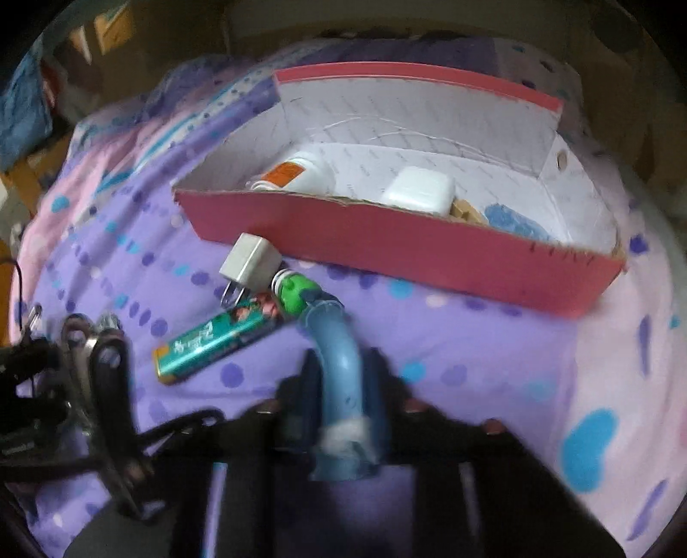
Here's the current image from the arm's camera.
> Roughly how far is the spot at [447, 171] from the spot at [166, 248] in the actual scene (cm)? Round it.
24 cm.
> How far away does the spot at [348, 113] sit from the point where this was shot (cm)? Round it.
22 cm.
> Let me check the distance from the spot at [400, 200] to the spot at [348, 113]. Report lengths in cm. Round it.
14 cm.
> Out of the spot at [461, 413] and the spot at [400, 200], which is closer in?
The spot at [461, 413].
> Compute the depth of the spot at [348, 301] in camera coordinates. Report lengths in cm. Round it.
14 cm.
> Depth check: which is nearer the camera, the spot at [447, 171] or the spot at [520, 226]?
The spot at [520, 226].
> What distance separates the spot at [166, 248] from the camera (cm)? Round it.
17 cm.
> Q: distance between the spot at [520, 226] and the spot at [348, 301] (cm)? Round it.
12 cm.
